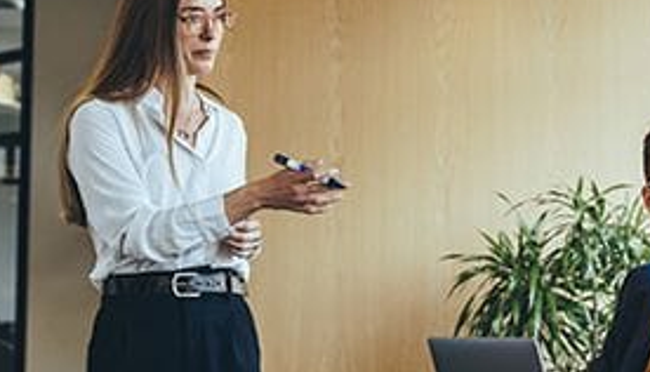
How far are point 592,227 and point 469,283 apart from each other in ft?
2.00

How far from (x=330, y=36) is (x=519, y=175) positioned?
837mm

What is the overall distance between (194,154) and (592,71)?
11.2 feet

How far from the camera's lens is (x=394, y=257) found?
22.4ft

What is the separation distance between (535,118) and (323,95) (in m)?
0.76

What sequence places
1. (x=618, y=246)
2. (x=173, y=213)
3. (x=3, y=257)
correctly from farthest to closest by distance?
(x=3, y=257), (x=618, y=246), (x=173, y=213)

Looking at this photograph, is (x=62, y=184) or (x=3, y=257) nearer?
(x=62, y=184)

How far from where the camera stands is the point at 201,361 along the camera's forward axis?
3.50 m

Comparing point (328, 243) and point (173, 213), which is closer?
point (173, 213)

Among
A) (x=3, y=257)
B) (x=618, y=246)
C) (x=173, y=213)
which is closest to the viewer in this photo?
(x=173, y=213)

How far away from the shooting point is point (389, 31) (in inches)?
271

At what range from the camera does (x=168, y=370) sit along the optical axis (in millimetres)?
3477

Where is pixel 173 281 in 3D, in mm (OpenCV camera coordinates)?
(-276, 173, 3522)

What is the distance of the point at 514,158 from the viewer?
6842 millimetres

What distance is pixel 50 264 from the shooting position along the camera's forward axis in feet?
36.3

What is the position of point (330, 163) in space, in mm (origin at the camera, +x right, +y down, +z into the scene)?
(21, -80, 6898)

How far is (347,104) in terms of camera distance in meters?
6.88

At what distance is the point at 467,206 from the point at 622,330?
250 centimetres

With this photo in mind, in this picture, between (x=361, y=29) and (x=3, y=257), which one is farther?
(x=3, y=257)

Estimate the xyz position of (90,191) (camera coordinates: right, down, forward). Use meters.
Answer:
(-0.43, 0.01, 3.59)

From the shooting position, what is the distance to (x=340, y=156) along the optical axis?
686 cm

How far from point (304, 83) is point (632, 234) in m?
1.33

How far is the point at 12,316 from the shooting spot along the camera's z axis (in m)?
11.1
